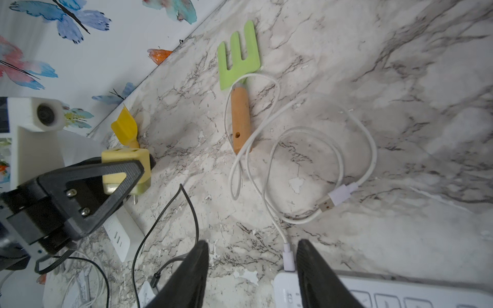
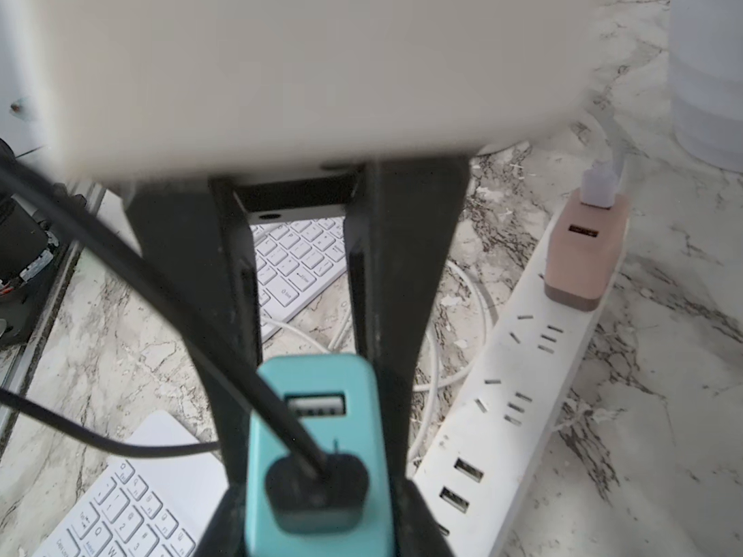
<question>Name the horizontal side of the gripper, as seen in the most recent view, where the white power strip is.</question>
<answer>right</answer>
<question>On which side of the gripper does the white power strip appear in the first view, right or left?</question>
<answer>left</answer>
